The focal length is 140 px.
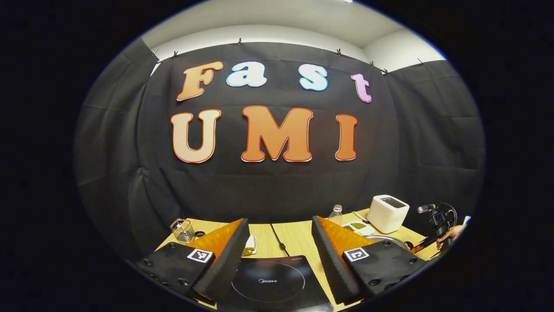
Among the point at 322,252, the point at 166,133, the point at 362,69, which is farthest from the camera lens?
the point at 362,69

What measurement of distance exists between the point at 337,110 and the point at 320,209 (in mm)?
660

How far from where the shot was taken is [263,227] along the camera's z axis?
1.988 feet

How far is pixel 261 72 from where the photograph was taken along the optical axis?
0.632 metres

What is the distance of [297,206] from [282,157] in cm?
32.5

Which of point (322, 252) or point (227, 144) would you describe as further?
point (227, 144)

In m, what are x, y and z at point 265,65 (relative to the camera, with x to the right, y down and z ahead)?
(-0.060, -0.588, 0.630)

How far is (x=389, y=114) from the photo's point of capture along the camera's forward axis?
28.82 inches

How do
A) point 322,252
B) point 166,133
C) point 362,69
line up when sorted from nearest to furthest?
point 322,252 → point 166,133 → point 362,69

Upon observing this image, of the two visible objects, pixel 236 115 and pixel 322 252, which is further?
pixel 236 115

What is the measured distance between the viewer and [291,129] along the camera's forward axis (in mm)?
668

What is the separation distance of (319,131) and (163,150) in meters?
0.878

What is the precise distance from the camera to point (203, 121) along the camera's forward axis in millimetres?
608

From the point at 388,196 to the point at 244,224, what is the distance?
772mm

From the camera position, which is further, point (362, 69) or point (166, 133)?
point (362, 69)

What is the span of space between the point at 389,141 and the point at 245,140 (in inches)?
37.74

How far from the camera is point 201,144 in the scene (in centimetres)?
61.9

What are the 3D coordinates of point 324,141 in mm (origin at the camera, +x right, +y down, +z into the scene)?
(257, -87, 701)

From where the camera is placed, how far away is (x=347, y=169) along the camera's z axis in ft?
2.417

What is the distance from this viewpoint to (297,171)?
0.710 meters

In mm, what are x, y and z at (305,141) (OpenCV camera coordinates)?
(148, -87, 682)

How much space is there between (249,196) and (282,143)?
13.94 inches

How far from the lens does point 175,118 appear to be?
1.912ft
